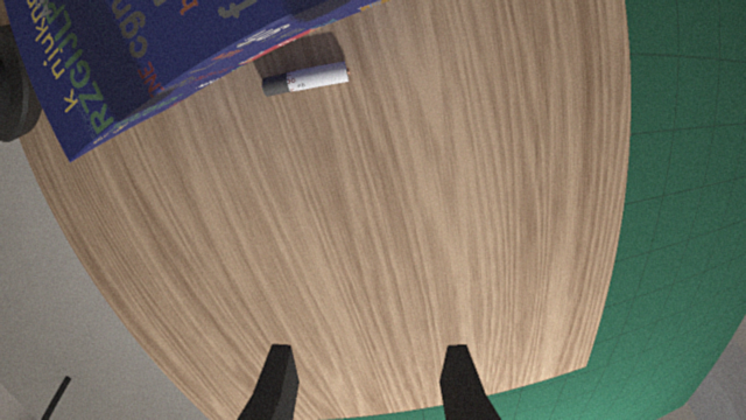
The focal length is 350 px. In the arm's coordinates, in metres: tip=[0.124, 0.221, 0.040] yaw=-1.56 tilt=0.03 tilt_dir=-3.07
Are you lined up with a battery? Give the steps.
Battery: pixel (305, 78)
Spot straight below the gripper: (369, 214)
Offset right in the image ≈ -0.031 m
Offset up in the image ≈ 0.082 m
Image right, in the arm's axes = (cos(yaw), sin(yaw)) = (cos(-1.56), sin(-1.56)) = (0.011, -1.000)
Image up, in the arm's axes = (-sin(yaw), cos(yaw)) = (1.000, 0.011)
Move = offset right * image right + offset up * image up = -0.031 * (0.011, -1.000) + 0.082 * (1.000, 0.011) = (0.082, 0.032) m
Goal = tip + move = (0.124, 0.221) + (0.082, 0.032) = (0.206, 0.253) m
Length of the move = sqrt(0.082^2 + 0.032^2) = 0.088 m
Lined up (within 0.02 m)? 0.088 >= 0.02, so no
